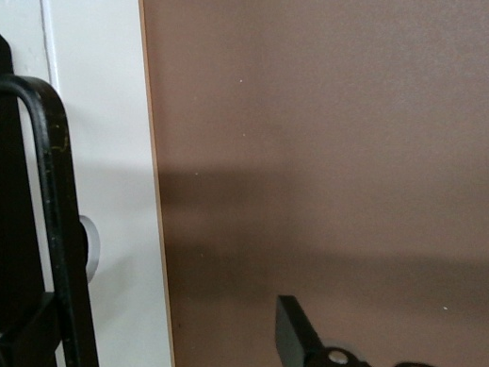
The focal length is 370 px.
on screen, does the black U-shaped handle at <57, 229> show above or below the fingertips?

Above

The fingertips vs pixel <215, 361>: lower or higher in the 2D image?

Higher

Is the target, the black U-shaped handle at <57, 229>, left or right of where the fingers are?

Left

